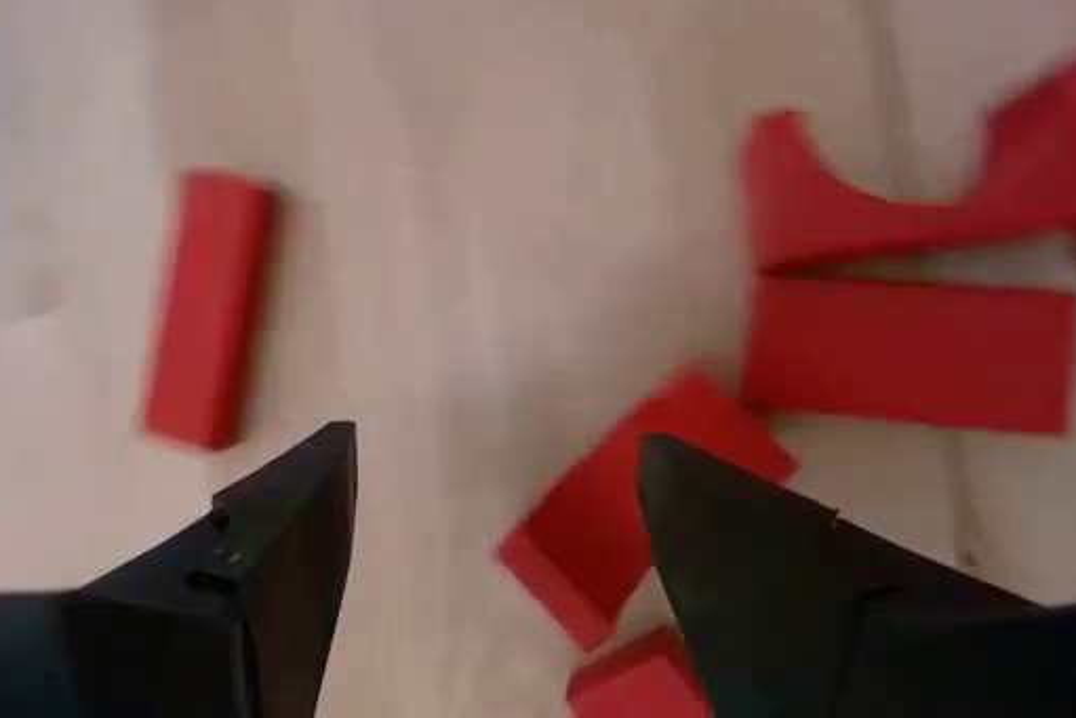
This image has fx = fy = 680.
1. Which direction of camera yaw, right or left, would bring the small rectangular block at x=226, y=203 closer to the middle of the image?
left
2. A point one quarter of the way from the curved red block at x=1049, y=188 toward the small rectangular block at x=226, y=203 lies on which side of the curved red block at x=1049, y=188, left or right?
left
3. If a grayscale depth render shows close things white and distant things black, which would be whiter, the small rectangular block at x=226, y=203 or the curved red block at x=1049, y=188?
the curved red block
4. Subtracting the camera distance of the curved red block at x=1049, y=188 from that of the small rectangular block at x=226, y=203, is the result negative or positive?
positive
